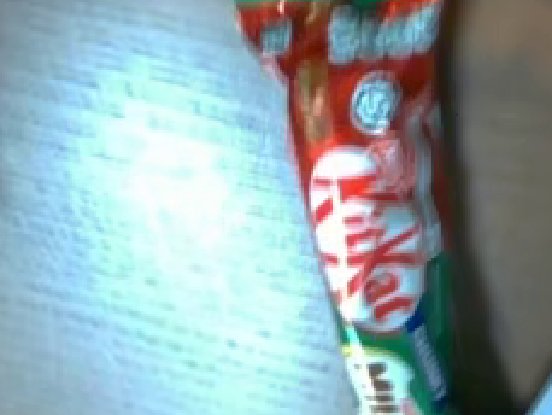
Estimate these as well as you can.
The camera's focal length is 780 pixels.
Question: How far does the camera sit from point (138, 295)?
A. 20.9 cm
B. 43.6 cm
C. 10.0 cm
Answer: A. 20.9 cm

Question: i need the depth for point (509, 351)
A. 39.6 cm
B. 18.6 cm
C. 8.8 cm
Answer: B. 18.6 cm

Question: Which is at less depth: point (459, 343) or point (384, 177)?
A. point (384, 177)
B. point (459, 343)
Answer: A. point (384, 177)

